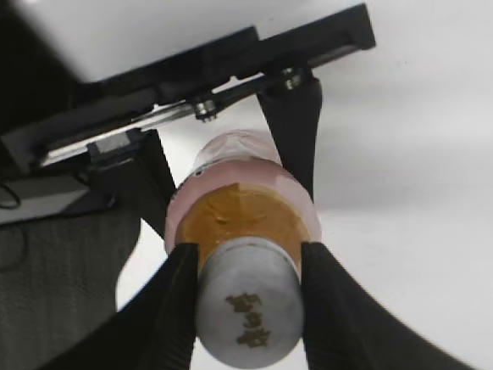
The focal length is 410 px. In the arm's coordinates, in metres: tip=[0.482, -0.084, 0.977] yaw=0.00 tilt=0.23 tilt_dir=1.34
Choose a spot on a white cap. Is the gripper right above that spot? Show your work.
White cap: pixel (250, 310)
Spot straight below the gripper: (251, 275)
Gap right in the picture ≈ -0.001 m
Gap up in the picture ≈ -0.003 m
Picture right, in the arm's axes = (cos(yaw), sin(yaw)) = (cos(0.00), sin(0.00)) = (1.000, 0.000)
Picture up, in the arm's axes = (-sin(yaw), cos(yaw)) = (0.000, 1.000)
Move = gap right × picture right + gap up × picture up = -0.001 × (1.000, 0.000) + (-0.003) × (0.000, 1.000) = (-0.001, -0.003) m
Target = tip + move = (0.482, -0.084) + (-0.001, -0.003) = (0.481, -0.087) m
Length of the move = √((-0.001)² + (-0.003)²) = 0.003 m
Lined up (within 0.02 m)? 0.003 < 0.02, so yes
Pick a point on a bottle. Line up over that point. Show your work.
Bottle: pixel (248, 215)
Spot straight below the gripper: (251, 275)
Gap right in the picture ≈ 0.001 m
Gap up in the picture ≈ 0.011 m
Picture right, in the arm's axes = (cos(yaw), sin(yaw)) = (cos(0.00), sin(0.00)) = (1.000, 0.000)
Picture up, in the arm's axes = (-sin(yaw), cos(yaw)) = (0.000, 1.000)
Move = gap right × picture right + gap up × picture up = 0.001 × (1.000, 0.000) + 0.011 × (0.000, 1.000) = (0.001, 0.011) m
Target = tip + move = (0.482, -0.084) + (0.001, 0.011) = (0.483, -0.073) m
Length of the move = √(0.001² + 0.011²) = 0.011 m
Already lined up (within 0.02 m)? 0.011 < 0.02, so yes
